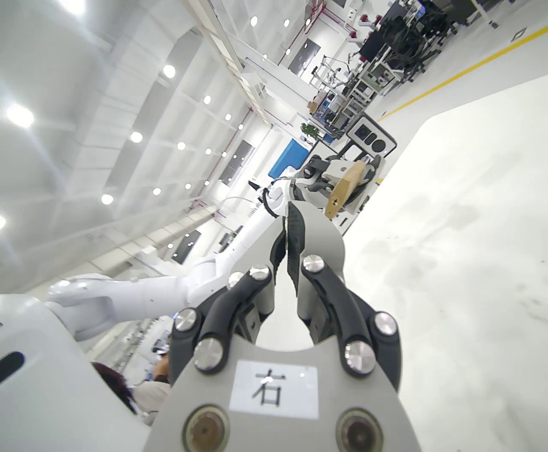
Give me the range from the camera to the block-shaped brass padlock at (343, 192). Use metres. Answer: 0.176
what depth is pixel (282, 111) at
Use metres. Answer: 5.698
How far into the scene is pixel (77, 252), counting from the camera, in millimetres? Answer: 3613
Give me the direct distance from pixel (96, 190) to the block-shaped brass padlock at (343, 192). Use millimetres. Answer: 4506
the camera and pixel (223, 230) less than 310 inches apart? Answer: yep
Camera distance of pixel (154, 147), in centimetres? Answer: 396.4
